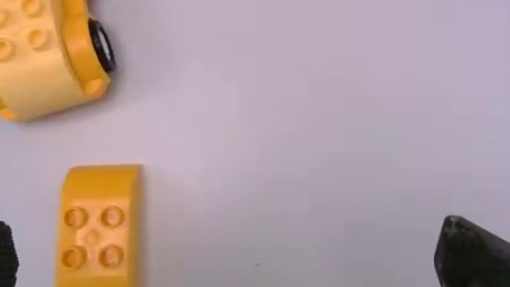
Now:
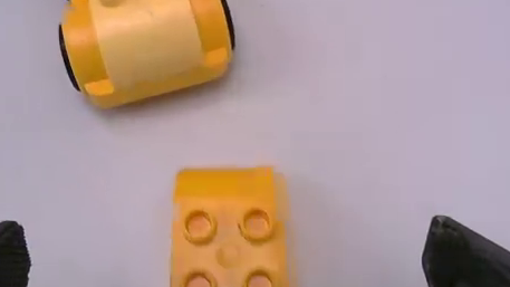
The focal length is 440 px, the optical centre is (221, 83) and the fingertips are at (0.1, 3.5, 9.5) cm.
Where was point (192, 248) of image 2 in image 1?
[70, 232]
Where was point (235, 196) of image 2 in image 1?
[99, 197]
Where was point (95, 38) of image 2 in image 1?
out of view
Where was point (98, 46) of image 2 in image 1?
out of view
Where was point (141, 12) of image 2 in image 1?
[25, 67]
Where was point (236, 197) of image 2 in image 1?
[99, 197]
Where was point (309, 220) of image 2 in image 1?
[164, 198]
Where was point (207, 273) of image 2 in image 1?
[78, 248]
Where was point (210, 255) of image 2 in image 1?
[81, 236]
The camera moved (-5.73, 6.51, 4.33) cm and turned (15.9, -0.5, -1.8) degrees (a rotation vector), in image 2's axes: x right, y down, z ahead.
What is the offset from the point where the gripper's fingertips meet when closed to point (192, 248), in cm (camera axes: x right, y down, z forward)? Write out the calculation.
Same point in image 1: (70, 232)
Lens distortion: small
With the camera's turn undone = (70, 232) rotated by (-15.9, 0.5, 1.8) degrees = (45, 380)
Disparity in x = 45 - 192 = -147 px
Pixels from centre = 45 - 221 = -176 px
Depth = (focal length * move right - pixels from centre * move ahead) / disparity = (440 * (-5.73) - (-176) * 4.33) / (-147) = (-2521.2 - (-762.08)) / (-147) = -1759.12 / (-147) = 12.0 cm
Right of the camera = (x - centre x) * depth / focal length = (192 - 221) * 12.0 / 440 = -0.8 cm
Down from the camera = (y - centre y) * depth / focal length = (248 - 83) * 12.0 / 440 = 4.5 cm
From the fingertips = (right, down, depth) - fingertips = (-0.8, 4.5, 12.0) - (0.1, 3.5, 9.5) = (-0.9, 1.0, 2.5) cm
Would the fingertips close on that exact spot? no
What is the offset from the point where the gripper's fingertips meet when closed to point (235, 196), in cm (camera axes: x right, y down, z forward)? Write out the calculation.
Same point in image 1: (99, 197)
Lens distortion: small
With the camera's turn undone = (99, 197) rotated by (-15.9, 0.5, 1.8) degrees = (83, 336)
Disparity in x = 83 - 235 = -152 px
Pixels from centre = 83 - 221 = -138 px
Depth = (focal length * move right - pixels from centre * move ahead) / disparity = (440 * (-5.73) - (-138) * 4.33) / (-152) = (-2521.2 - (-597.54)) / (-152) = -1923.66 / (-152) = 12.7 cm
Right of the camera = (x - centre x) * depth / focal length = (235 - 221) * 12.7 / 440 = 0.4 cm
Down from the camera = (y - centre y) * depth / focal length = (196 - 83) * 12.7 / 440 = 3.3 cm
From the fingertips = (right, down, depth) - fingertips = (0.4, 3.3, 12.7) - (0.1, 3.5, 9.5) = (0.3, -0.2, 3.2) cm
Would the fingertips close on that exact spot? no
